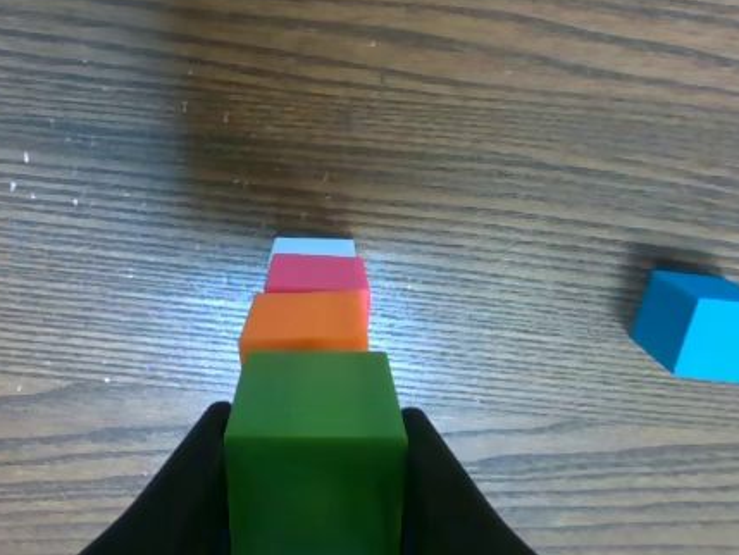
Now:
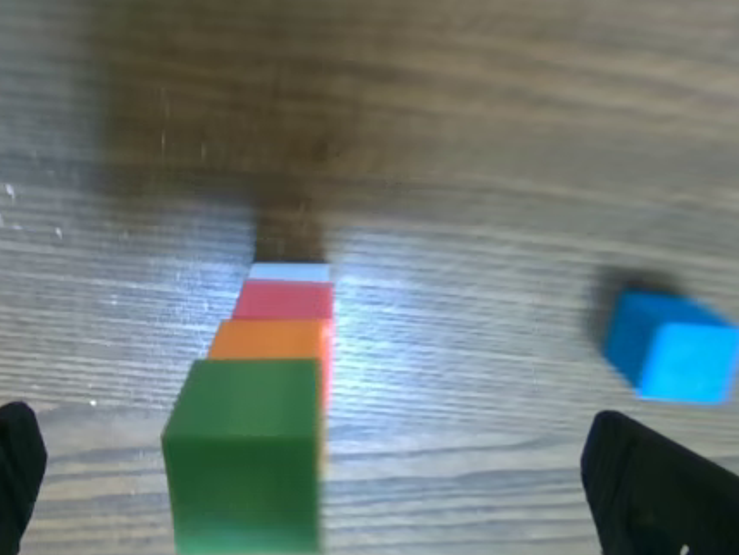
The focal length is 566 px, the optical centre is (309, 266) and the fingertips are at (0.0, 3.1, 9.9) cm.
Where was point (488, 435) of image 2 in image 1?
[511, 417]
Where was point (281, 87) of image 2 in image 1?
[306, 51]
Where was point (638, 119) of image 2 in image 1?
[671, 90]
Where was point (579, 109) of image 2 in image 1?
[612, 79]
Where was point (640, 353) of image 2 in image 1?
[674, 333]
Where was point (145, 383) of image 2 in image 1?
[160, 360]
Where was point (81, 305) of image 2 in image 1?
[97, 279]
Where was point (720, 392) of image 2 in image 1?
out of view
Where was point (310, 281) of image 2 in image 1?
[339, 256]
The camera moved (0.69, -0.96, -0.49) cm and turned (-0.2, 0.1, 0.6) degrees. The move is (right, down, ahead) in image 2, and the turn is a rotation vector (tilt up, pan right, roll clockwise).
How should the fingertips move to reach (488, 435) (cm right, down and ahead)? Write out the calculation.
Match in image 1: (511, 417)
Lens distortion: small
With the camera's turn undone = (511, 417) rotated by (0.2, -0.1, -0.6) degrees = (511, 413)
Parallax in x = 511 - 488 = 23 px
Pixels from centre = 511 - 309 = 202 px
Depth = (focal length · move right - pixels from centre · move ahead) / parallax = (566 · 0.69 - 202 · (-0.49)) / 23 = (390.54 - (-98.98)) / 23 = 489.52 / 23 = 21.3 cm
Right of the camera = (x - centre x) · depth / focal length = (488 - 309) · 21.3 / 566 = 6.7 cm
Down from the camera = (y - centre y) · depth / focal length = (435 - 266) · 21.3 / 566 = 6.4 cm
Offset = (right, down, depth) - fingertips = (6.7, 6.4, 21.3) - (0.0, 3.1, 9.9) = (6.7, 3.3, 11.4) cm
Between the fingers? no
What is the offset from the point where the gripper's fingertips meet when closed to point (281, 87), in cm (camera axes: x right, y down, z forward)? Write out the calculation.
Match in image 1: (306, 51)
Lens distortion: small
With the camera's turn undone = (306, 51) rotated by (0.2, -0.1, -0.6) degrees = (303, 49)
Parallax in y = 49 - 87 = -38 px
Pixels from centre = 49 - 266 = -217 px
Depth = (focal length · move down - pixels from centre · move ahead) / parallax = (566 · (-0.96) - (-217) · (-0.49)) / (-38) = (-543.36 - 106.33) / (-38) = -649.69 / (-38) = 17.1 cm
Right of the camera = (x - centre x) · depth / focal length = (281 - 309) · 17.1 / 566 = -0.8 cm
Down from the camera = (y - centre y) · depth / focal length = (87 - 266) · 17.1 / 566 = -5.4 cm
Offset = (right, down, depth) - fingertips = (-0.8, -5.4, 17.1) - (0.0, 3.1, 9.9) = (-0.8, -8.5, 7.2) cm
Between the fingers? no
